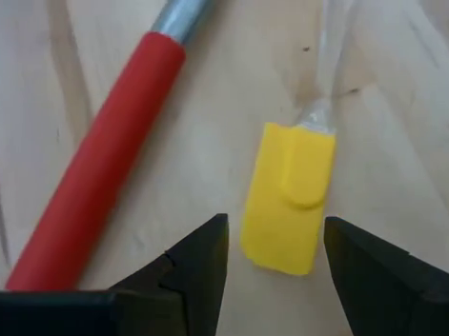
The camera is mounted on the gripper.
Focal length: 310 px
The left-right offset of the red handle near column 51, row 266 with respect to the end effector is 8.0 centimeters left.
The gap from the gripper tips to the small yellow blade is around 2.9 centimeters.
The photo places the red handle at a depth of 10.8 centimeters.
